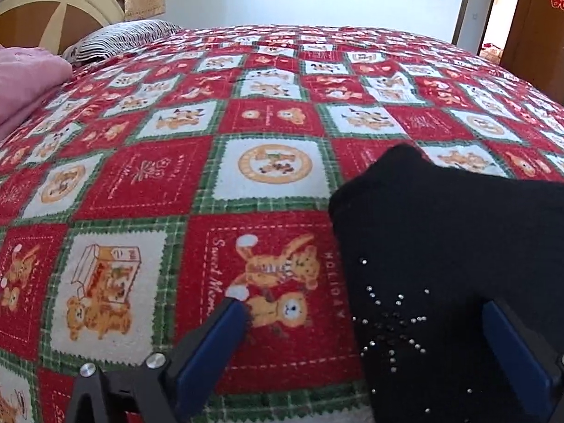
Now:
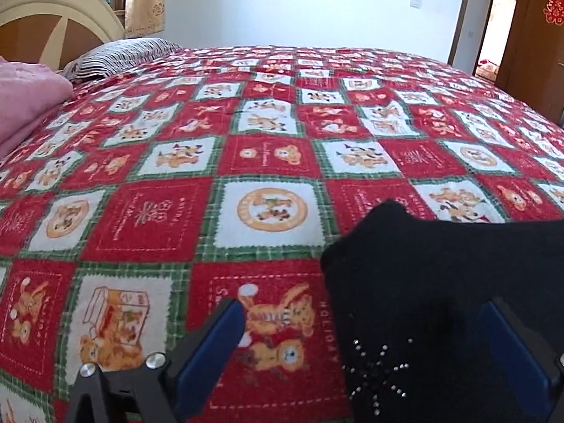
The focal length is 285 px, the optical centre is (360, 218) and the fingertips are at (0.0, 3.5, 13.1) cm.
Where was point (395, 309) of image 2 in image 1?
[409, 257]
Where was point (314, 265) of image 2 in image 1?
[319, 216]
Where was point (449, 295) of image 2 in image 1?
[462, 248]
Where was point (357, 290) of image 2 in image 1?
[366, 237]
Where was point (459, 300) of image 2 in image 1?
[472, 254]
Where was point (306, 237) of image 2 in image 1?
[310, 189]
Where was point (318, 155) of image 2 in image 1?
[323, 117]
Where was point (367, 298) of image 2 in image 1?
[378, 245]
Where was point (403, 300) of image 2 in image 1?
[417, 248]
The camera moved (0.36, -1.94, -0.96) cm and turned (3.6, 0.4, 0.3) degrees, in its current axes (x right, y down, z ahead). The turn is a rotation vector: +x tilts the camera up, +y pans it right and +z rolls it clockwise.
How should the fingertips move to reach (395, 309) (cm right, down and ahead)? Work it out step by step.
In image 1: (409, 257)
Lens distortion: too large to triangulate
Estimated depth ≈ 13.3 cm
Right of the camera ≈ 1.7 cm
Down from the camera ≈ 4.4 cm
From the fingertips = (right, down, depth) - fingertips = (1.7, 4.4, 13.3) - (0.0, 3.5, 13.1) = (1.7, 0.9, 0.2) cm
Between the fingers? yes
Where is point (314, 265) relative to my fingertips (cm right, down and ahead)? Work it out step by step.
In image 1: (319, 216)
Lens distortion: small
With the camera's turn undone = (319, 216) rotated by (-3.6, -0.4, -0.3) degrees = (317, 234)
Shift in y = 234 - 265 = -31 px
Pixels from centre = 234 - 218 = 16 px
Depth = (focal length * move down - pixels from centre * move ahead) / shift = (285 * (-1.94) - 16 * (-0.96)) / (-31) = (-552.9 - (-15.36)) / (-31) = -537.54 / (-31) = 17.3 cm
Right of the camera = (x - centre x) * depth / focal length = (314 - 360) * 17.3 / 285 = -2.8 cm
Down from the camera = (y - centre y) * depth / focal length = (265 - 218) * 17.3 / 285 = 2.9 cm
From the fingertips = (right, down, depth) - fingertips = (-2.8, 2.9, 17.3) - (0.0, 3.5, 13.1) = (-2.8, -0.6, 4.2) cm
Between the fingers? no
